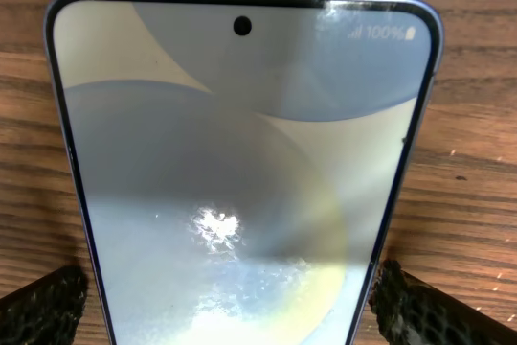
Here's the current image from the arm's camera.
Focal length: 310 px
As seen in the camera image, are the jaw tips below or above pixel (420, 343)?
above
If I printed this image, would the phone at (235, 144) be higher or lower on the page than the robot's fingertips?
higher
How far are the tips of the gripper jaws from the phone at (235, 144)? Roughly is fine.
roughly 2 inches
